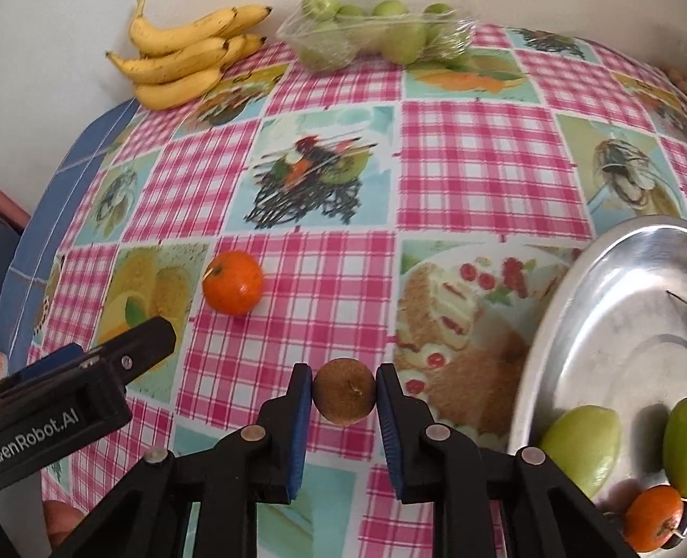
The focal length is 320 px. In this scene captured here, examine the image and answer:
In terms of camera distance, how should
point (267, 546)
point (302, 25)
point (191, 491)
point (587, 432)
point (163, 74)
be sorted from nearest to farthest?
point (191, 491), point (587, 432), point (267, 546), point (302, 25), point (163, 74)

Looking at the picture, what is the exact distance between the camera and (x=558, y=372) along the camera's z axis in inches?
4.81

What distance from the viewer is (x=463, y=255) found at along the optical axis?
0.165m

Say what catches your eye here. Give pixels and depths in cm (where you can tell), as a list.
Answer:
- small brown kiwi (345, 390): 10.8 cm
- steel plate (618, 246)

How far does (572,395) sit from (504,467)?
0.298 ft

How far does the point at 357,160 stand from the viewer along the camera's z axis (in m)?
0.211

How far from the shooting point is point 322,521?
125 millimetres

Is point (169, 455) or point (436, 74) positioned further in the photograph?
point (436, 74)

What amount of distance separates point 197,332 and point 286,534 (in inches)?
5.24

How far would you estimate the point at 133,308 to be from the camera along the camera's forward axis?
0.211 m

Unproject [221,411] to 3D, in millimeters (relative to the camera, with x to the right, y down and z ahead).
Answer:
(-69, 75, 161)

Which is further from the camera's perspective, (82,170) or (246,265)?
(82,170)

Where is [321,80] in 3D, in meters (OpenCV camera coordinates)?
(-0.021, -0.194, 0.269)

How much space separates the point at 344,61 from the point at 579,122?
21.4cm

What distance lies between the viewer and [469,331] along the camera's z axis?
0.488 ft

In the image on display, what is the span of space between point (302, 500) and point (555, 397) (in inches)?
5.31

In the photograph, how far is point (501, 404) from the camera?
0.428 feet

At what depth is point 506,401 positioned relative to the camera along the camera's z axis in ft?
0.427
